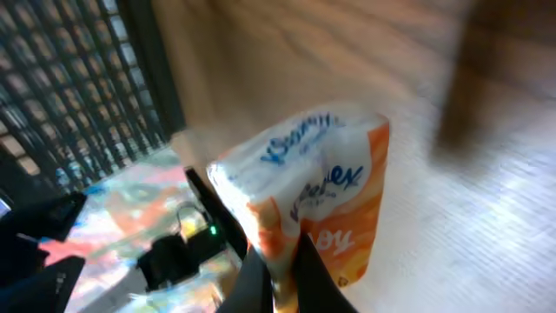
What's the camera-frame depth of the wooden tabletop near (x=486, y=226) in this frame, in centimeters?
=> 11.8
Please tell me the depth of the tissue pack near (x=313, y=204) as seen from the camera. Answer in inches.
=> 3.3
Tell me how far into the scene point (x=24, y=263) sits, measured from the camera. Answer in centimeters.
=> 30.3
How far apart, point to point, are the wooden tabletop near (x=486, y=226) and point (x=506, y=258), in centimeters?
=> 1.5
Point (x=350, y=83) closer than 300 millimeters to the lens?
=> yes
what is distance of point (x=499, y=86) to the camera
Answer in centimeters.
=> 9.3
